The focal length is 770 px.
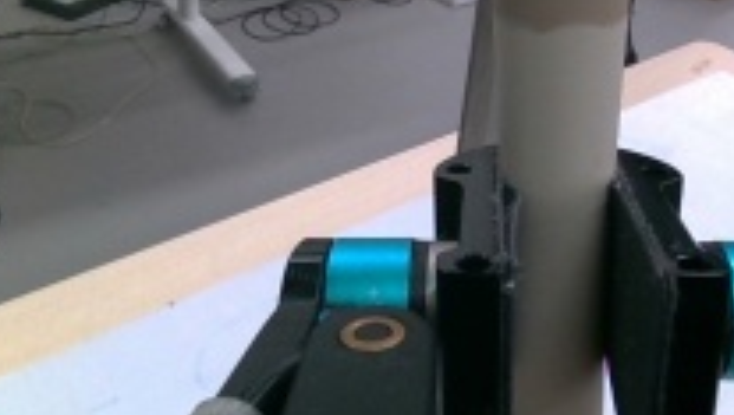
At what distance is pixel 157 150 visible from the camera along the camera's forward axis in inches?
68.11

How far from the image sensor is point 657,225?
83 mm

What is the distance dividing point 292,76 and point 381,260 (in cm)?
199.2

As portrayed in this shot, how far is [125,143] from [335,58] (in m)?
0.643

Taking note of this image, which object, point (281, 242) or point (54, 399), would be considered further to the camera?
point (281, 242)

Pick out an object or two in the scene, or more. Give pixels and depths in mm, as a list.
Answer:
- pale handle (558,193): 91 mm

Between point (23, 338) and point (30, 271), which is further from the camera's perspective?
point (30, 271)

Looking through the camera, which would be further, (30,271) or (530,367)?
(30,271)

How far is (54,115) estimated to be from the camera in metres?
1.824

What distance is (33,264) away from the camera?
4.724 feet

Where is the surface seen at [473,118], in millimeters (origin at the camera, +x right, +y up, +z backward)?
(34, 28, -240)

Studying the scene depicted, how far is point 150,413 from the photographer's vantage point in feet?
1.319

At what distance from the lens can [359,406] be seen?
0.206ft

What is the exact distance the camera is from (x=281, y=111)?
1.896 meters

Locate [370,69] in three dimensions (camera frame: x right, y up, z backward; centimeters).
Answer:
(1.6, 37.7, -210.4)

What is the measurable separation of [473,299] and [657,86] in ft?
2.389

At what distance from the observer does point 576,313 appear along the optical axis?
9.5 cm

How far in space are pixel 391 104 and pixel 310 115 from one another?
0.208 m
